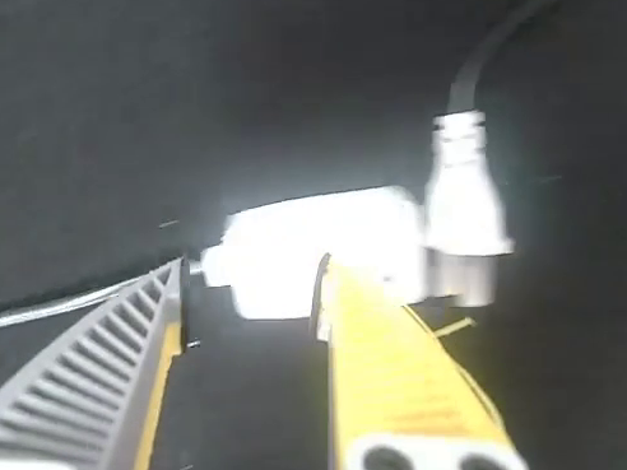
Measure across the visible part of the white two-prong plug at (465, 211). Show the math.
Real size ≈ 5.8 cm
Opposite edges: (455, 114), (475, 306)
Size in the image = √((475 − 455)² + (306 − 114)²) = 193 px
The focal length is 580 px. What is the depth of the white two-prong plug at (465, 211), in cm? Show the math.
Depth = focal length × real size ÷ size in the image = 580 × 5.8 ÷ 193 = 17.4 cm
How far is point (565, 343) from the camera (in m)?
0.18
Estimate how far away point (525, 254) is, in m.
0.18
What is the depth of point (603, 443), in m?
0.19
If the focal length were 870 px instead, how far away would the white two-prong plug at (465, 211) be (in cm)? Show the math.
Depth = focal length × real size ÷ size in the image = 870 × 5.8 ÷ 193 = 26.1 cm
